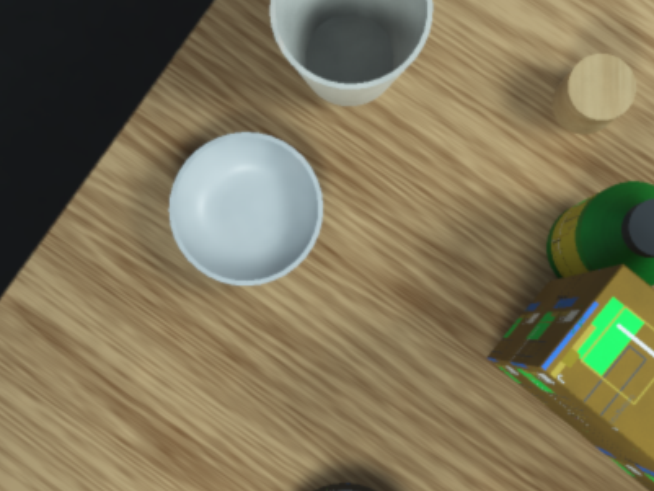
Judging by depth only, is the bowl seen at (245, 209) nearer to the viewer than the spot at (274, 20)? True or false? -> false
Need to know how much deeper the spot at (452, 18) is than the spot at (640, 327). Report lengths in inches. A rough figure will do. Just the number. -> 7
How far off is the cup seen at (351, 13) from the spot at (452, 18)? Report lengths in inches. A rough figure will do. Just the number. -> 3
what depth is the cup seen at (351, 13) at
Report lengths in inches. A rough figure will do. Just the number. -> 24
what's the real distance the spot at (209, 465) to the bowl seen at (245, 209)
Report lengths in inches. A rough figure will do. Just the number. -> 7
